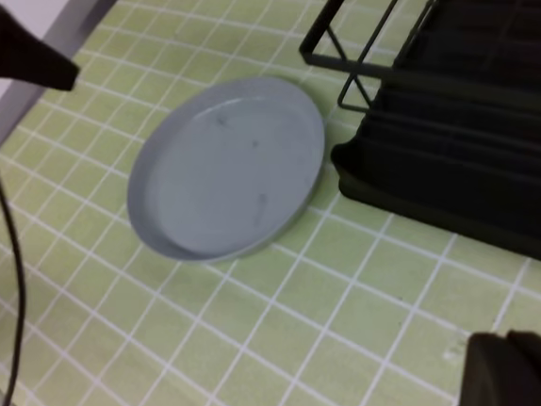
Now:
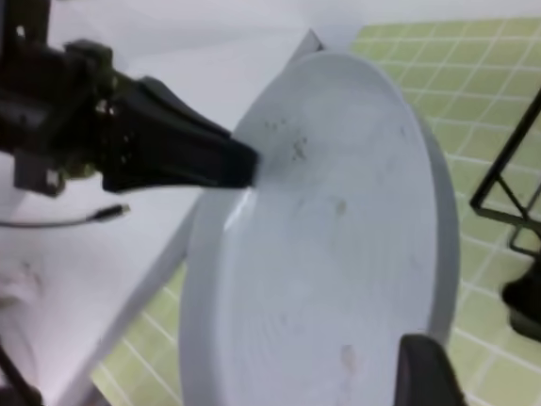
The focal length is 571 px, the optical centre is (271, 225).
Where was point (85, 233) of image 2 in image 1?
out of view
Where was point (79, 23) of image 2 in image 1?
out of view
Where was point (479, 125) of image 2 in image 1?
[314, 1]
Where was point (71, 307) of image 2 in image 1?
out of view
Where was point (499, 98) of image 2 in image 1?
out of view
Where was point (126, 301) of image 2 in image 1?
out of view
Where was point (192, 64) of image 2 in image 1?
out of view
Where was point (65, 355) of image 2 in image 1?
out of view
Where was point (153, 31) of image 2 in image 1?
out of view
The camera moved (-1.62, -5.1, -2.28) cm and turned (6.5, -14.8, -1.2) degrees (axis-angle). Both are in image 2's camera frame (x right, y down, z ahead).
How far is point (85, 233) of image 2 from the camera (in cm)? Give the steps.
In image 1: out of view, so can't triangulate
Depth ≈ 95.5 cm
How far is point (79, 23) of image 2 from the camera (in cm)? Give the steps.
In image 1: out of view, so can't triangulate
Depth ≈ 126.4 cm
